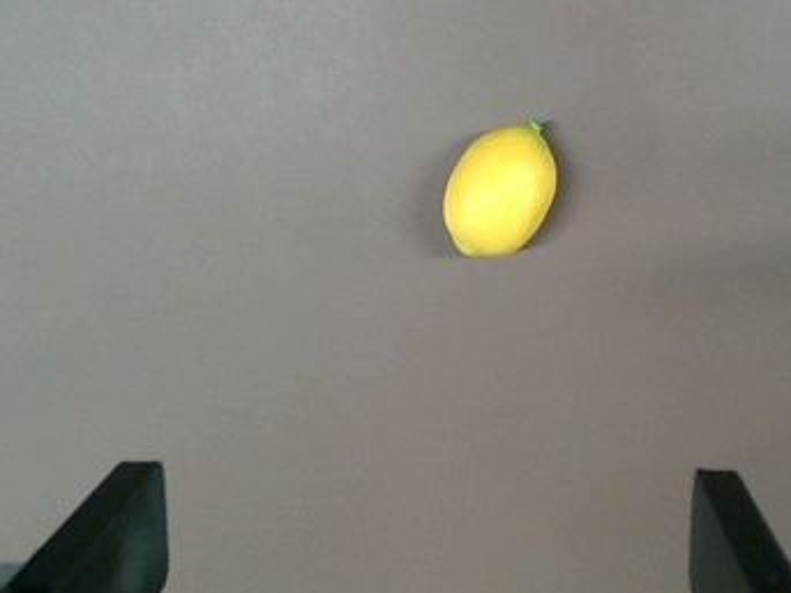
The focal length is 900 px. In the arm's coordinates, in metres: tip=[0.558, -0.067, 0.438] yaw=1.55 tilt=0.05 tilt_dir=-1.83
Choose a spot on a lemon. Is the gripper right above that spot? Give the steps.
Lemon: at (499, 192)
Where the gripper would land: (503, 229)
Offset right in the image ≈ -0.001 m
Offset up in the image ≈ 0.023 m
Image right, in the arm's axes = (cos(yaw), sin(yaw)) = (cos(1.55), sin(1.55)) = (0.021, 1.000)
Image up, in the arm's axes = (-sin(yaw), cos(yaw)) = (-1.000, 0.021)
Move = offset right * image right + offset up * image up = -0.001 * (0.021, 1.000) + 0.023 * (-1.000, 0.021) = (-0.023, -0.001) m
Target = tip + move = (0.558, -0.067) + (-0.023, -0.001) = (0.535, -0.068) m
Length of the move = sqrt((-0.023)^2 + (-0.001)^2) = 0.023 m
Lined up (within 0.02 m)? 0.023 >= 0.02, so no
